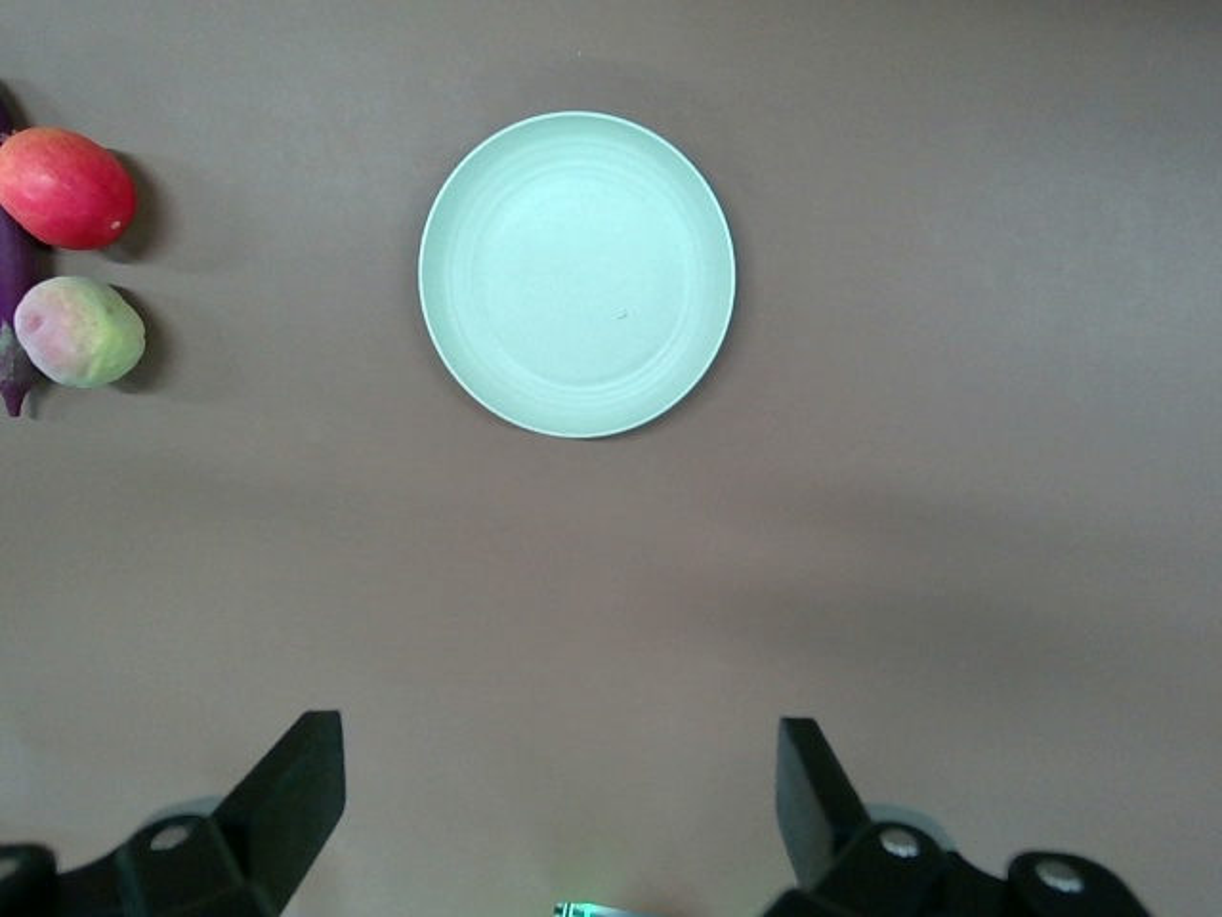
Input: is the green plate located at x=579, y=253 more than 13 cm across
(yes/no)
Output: Yes.
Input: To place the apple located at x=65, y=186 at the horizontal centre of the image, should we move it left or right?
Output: Right.
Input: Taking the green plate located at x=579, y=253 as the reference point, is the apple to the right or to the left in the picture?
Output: Left.
